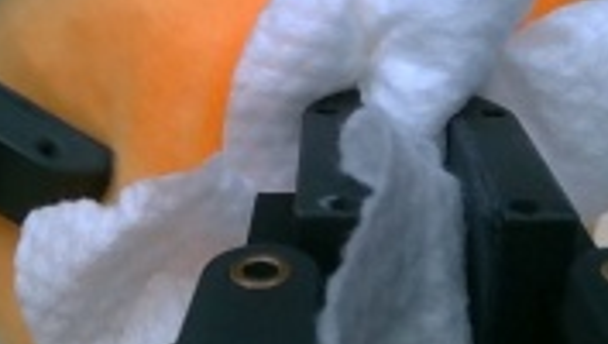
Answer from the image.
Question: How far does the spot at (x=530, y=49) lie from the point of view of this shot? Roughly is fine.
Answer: 11 centimeters.

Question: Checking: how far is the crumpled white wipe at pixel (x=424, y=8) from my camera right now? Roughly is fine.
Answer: 9 centimeters.

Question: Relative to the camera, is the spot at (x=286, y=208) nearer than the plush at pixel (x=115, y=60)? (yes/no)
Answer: Yes.

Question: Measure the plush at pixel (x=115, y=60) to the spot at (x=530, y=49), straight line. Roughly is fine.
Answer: 6 centimeters.

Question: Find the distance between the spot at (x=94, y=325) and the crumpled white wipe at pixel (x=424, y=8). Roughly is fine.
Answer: 6 centimeters.

